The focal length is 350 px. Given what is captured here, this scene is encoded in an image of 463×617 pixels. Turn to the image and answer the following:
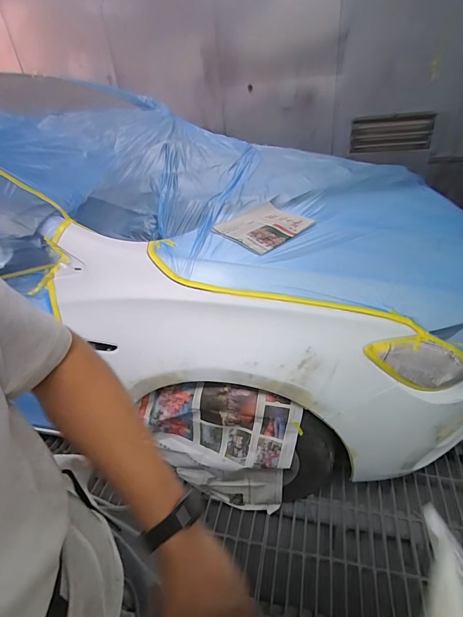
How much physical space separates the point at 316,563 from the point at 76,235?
4.118 feet

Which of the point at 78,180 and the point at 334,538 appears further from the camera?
the point at 334,538

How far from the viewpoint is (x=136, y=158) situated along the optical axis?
3.673 ft

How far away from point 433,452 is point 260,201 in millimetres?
941

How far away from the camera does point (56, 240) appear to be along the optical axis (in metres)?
0.89

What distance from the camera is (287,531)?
1367mm

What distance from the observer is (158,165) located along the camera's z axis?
1206 mm

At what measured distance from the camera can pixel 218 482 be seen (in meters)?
1.18

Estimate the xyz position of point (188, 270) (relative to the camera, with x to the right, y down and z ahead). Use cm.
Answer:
(-10.6, -9.5, 86.2)

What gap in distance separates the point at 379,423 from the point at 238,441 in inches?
15.48

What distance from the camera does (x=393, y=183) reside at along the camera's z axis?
4.561 feet

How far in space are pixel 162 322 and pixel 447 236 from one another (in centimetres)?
92.7

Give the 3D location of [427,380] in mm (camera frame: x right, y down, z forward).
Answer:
(476, 175, 850)

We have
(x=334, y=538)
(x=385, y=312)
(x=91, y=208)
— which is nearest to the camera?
(x=385, y=312)

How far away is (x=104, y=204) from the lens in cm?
100.2

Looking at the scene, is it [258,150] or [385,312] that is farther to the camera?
[258,150]

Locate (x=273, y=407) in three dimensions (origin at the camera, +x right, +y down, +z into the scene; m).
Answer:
(0.115, 0.273, 0.963)

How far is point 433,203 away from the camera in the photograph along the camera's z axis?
1304mm

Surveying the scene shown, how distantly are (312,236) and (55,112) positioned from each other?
3.127 feet

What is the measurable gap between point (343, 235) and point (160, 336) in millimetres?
599

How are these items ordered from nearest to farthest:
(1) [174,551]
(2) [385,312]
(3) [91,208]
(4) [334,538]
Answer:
(1) [174,551], (2) [385,312], (3) [91,208], (4) [334,538]

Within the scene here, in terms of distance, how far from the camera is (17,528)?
252 mm

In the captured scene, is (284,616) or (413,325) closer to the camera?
(413,325)
